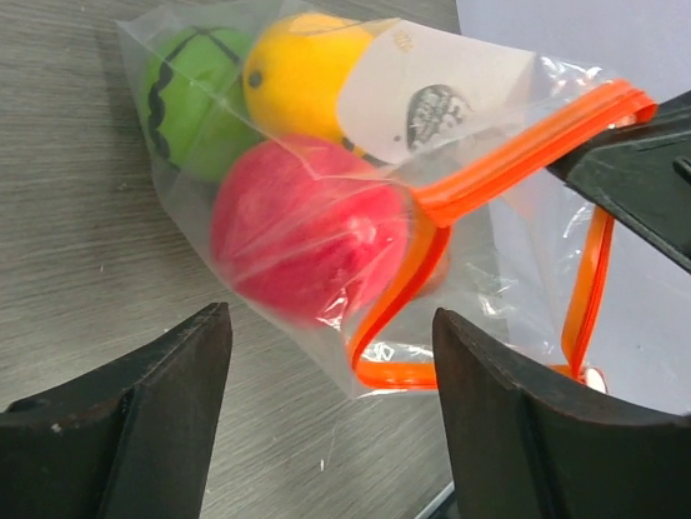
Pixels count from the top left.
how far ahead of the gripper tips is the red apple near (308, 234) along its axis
about 3.3 cm
